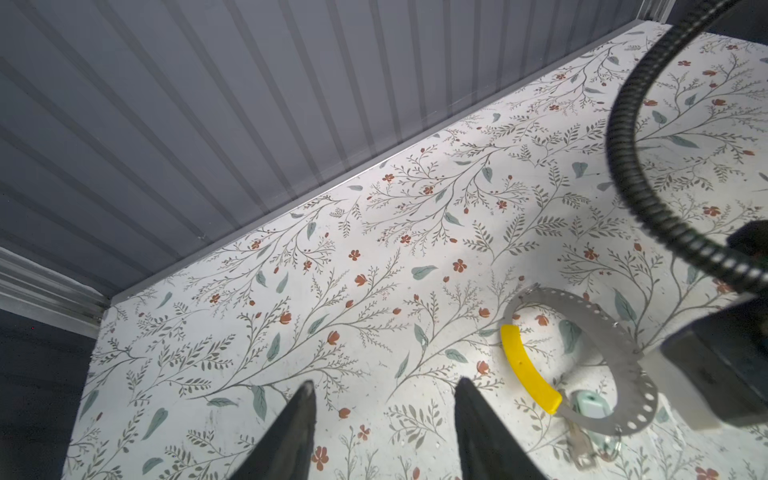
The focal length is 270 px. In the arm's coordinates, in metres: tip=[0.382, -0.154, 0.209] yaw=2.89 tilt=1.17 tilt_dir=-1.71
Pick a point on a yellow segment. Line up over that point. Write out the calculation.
Yellow segment: at (545, 395)
Spot straight below the gripper: (435, 444)
Offset right in the image ~ 0.094 m
Offset up in the image ~ 0.025 m
Image right, in the arm's axes = (cos(yaw), sin(yaw)) = (cos(2.89), sin(2.89)) = (-0.969, 0.249)
Image up, in the arm's axes = (-sin(yaw), cos(yaw)) = (-0.249, -0.969)
Move = offset right * image right + offset up * image up = 0.094 * (-0.969, 0.249) + 0.025 * (-0.249, -0.969) = (-0.097, -0.001) m
Goal = tip + move = (0.382, -0.154) + (-0.097, -0.001) = (0.285, -0.155) m
Distance to move = sqrt((-0.097)**2 + (-0.001)**2) = 0.097 m
Lined up before moving (within 0.02 m)? 0.097 >= 0.02, so no
